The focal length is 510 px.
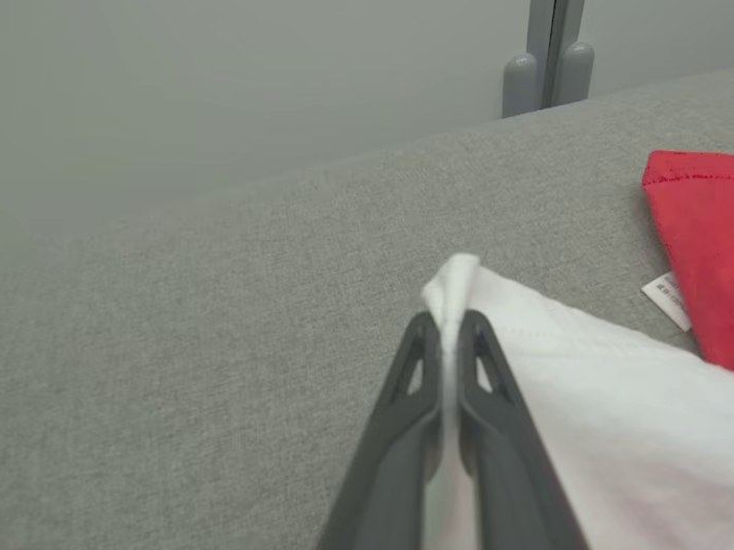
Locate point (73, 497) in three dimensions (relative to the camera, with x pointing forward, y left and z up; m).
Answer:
(0.199, 0.104, -0.080)

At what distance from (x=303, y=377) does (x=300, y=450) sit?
0.030 m

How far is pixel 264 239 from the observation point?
0.898 feet

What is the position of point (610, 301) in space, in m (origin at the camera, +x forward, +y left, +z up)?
(0.200, -0.101, -0.011)

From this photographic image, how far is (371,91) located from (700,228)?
0.426 m

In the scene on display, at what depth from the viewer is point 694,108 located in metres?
0.281

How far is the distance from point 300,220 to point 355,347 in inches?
3.64

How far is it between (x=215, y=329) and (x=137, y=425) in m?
0.048

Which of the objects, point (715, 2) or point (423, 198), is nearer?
point (423, 198)

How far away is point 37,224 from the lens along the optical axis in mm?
622

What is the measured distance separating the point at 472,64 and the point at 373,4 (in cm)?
12.4

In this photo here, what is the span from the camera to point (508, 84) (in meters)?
0.570

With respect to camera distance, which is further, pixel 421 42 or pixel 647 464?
pixel 421 42

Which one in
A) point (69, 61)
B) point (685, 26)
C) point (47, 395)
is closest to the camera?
point (47, 395)

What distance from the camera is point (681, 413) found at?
0.113m

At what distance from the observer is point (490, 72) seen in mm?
559

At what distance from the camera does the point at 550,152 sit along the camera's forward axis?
27.5 cm

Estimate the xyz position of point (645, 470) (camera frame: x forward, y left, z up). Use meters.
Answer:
(0.111, -0.066, -0.047)

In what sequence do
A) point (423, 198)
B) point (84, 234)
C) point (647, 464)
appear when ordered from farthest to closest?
point (84, 234)
point (423, 198)
point (647, 464)

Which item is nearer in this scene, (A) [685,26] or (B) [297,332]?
(B) [297,332]

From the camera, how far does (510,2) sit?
503 mm

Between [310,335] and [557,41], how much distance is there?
49.7 centimetres

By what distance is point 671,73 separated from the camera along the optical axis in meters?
0.591
